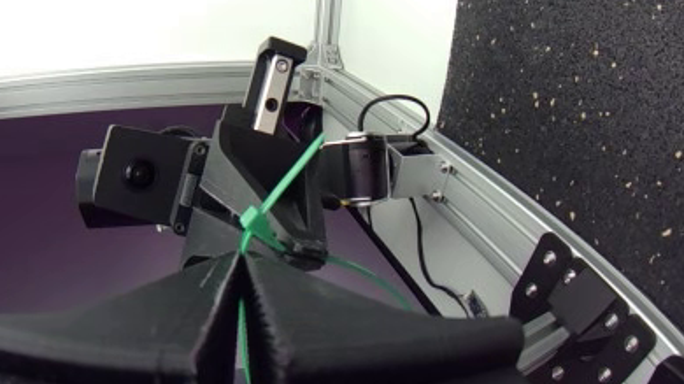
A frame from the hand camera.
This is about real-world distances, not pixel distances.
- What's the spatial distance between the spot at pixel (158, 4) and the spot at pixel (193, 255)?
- 0.654 m.
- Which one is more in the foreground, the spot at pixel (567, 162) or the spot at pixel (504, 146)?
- The spot at pixel (567, 162).
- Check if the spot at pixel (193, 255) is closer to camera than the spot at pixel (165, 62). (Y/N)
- Y.
